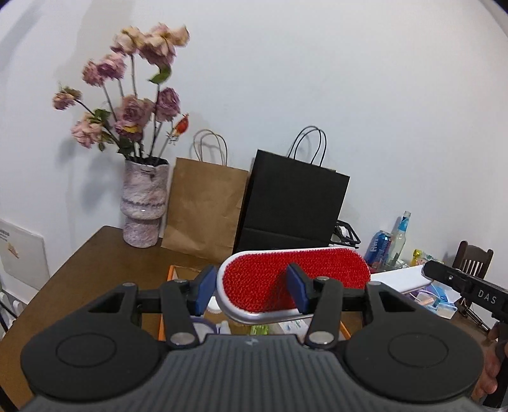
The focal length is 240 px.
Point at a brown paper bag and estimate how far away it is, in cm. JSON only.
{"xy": [207, 192], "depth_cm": 62.5}
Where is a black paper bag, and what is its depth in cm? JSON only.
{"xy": [293, 199], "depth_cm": 60.2}
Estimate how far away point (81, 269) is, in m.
0.44
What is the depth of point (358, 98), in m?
0.62
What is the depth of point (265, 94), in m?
0.61
